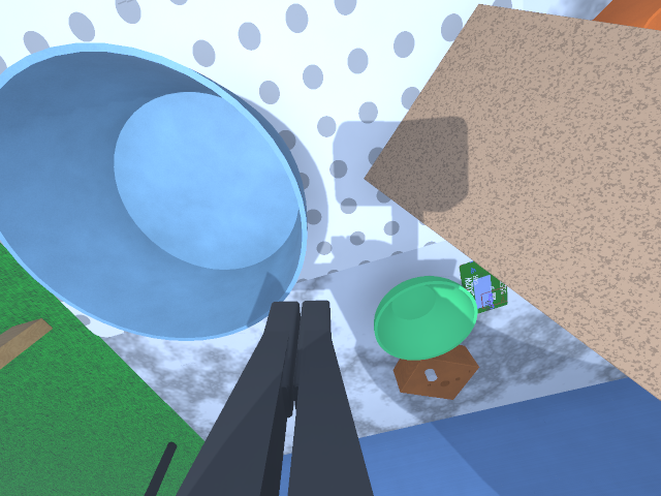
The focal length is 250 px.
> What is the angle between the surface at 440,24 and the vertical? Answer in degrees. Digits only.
90
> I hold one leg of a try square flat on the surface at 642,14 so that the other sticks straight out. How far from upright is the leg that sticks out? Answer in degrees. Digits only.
89
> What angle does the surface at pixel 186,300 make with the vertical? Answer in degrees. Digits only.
4
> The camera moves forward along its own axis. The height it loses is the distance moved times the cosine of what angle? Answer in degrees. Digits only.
27
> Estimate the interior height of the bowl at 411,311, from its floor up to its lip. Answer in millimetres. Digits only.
37
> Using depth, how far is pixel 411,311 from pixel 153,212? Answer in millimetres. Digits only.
307
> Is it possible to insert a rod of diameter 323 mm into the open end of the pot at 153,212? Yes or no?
No
